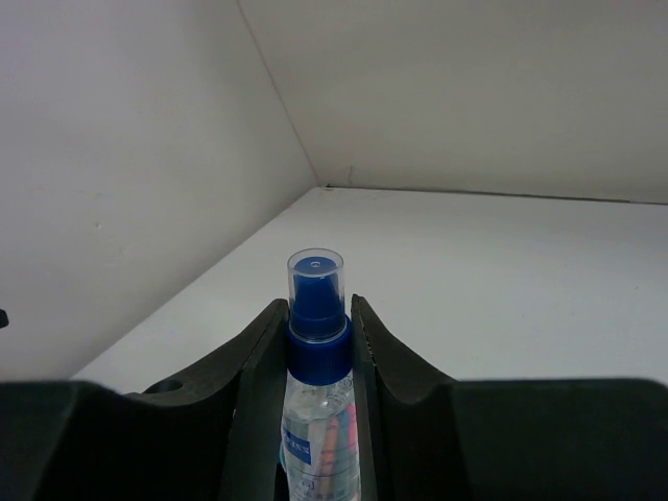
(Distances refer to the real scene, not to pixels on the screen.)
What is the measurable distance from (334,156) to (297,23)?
268 millimetres

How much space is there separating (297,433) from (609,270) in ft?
1.459

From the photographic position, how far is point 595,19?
46.0 centimetres

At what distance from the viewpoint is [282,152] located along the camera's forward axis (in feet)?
3.044

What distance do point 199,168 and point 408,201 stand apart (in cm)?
40.4

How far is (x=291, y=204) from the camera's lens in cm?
96.3

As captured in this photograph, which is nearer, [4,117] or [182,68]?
[4,117]

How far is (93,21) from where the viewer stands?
0.643 m

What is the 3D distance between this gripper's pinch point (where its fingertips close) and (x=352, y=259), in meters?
0.506

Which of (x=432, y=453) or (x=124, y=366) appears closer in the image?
(x=432, y=453)

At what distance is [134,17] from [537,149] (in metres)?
0.682

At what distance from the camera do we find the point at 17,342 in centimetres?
62.5

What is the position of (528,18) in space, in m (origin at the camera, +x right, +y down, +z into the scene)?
(0.237, -0.289, 0.501)

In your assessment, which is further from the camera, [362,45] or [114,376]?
[362,45]

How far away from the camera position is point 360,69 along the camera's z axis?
2.337 ft

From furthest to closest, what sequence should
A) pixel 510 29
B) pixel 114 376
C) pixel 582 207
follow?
1. pixel 114 376
2. pixel 582 207
3. pixel 510 29

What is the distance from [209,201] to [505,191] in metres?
0.550

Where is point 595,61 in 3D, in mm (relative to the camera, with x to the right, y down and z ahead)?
(308, -229, 484)

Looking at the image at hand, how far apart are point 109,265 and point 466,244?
58.7 cm

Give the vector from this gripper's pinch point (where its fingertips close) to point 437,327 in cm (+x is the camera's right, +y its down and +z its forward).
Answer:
(12.2, 6.6, 32.5)

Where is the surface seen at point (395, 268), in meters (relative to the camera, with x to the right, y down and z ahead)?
(0.085, 0.022, 0.594)

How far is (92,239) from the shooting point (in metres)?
0.681

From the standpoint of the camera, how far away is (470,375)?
0.406m

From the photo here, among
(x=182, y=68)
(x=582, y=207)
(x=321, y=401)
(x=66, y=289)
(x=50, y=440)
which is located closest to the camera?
(x=50, y=440)

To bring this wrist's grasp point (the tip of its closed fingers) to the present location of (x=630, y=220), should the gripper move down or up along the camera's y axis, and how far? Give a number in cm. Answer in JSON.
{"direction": "up", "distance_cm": 6.0}

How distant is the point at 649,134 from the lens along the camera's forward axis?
1.625 ft

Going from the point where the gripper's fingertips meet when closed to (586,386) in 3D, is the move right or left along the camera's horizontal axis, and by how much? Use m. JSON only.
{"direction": "right", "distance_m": 0.026}
